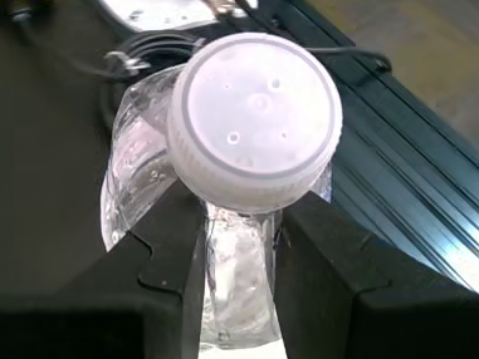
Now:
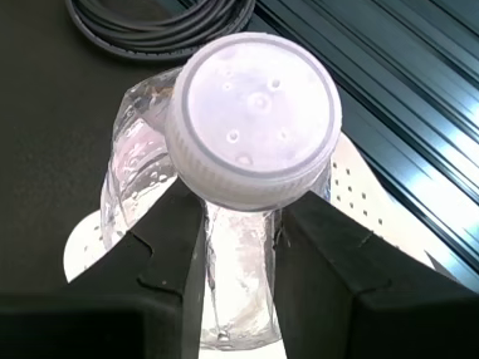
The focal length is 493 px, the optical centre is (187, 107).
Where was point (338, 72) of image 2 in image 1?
hidden
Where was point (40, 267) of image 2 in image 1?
hidden
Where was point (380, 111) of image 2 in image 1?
hidden
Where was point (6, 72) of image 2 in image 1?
[40, 156]
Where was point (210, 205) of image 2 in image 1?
moved
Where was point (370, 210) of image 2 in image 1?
hidden
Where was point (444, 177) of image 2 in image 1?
hidden
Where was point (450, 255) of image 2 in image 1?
out of view
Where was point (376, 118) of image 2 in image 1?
hidden
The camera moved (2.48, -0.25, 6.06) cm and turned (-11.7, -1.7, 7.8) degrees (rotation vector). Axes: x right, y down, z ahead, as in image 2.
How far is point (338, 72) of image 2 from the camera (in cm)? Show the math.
Same point in image 1: hidden, so can't triangulate
Estimated depth ≈ 40.8 cm
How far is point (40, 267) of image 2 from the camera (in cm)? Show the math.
Same point in image 1: hidden, so can't triangulate
Estimated depth ≈ 32.5 cm
